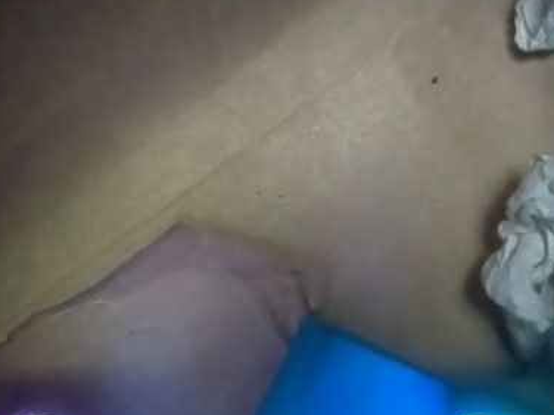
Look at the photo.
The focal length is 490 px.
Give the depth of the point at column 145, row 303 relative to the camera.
roughly 5.4 inches

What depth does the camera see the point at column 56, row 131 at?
roughly 5.6 inches

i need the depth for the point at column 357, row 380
roughly 5.0 inches

